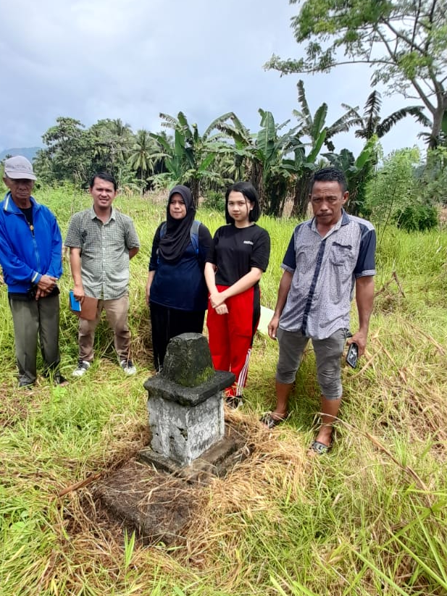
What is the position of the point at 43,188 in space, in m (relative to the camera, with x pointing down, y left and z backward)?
(-2.63, 4.40, -8.96)

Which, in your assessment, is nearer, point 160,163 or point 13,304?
point 13,304

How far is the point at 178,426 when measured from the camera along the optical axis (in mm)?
1913

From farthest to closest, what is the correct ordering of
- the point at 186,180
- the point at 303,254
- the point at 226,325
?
the point at 186,180 → the point at 226,325 → the point at 303,254

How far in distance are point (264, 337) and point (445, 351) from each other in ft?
5.40

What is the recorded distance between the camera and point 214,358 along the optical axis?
2.72 meters

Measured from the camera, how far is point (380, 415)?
2328 millimetres

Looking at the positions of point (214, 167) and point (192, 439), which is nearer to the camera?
point (192, 439)

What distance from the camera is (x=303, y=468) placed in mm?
2023

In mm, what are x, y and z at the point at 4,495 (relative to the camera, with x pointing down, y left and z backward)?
(1023, 1131, -1795)

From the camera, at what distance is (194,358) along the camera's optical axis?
6.15 ft

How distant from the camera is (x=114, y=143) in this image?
27.4m

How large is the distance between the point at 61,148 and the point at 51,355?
1249 inches

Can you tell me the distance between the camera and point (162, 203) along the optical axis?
10280 mm

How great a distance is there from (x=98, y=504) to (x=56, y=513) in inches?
8.1

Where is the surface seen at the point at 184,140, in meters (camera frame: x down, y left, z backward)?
(-5.43, 1.40, -13.16)

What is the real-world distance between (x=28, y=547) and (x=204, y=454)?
0.94 metres

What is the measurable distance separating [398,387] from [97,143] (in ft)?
97.0

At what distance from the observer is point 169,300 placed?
2.74 metres

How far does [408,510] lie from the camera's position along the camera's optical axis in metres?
1.35

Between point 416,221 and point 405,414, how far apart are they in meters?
7.30

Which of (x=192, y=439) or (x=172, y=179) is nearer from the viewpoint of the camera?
(x=192, y=439)

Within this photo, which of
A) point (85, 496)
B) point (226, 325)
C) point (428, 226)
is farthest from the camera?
point (428, 226)
